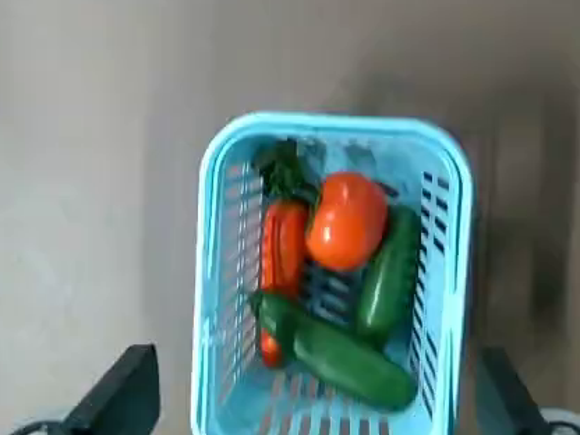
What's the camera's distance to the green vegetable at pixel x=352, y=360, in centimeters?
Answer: Around 47.4 cm.
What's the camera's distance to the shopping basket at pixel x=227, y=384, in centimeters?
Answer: Around 45.0 cm.
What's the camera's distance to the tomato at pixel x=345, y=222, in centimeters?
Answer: Around 46.5 cm.
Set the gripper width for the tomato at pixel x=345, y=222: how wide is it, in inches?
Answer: Close to 2.6 in.
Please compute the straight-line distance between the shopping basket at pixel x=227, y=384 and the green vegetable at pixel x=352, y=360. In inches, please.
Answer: 4.2 in or so.
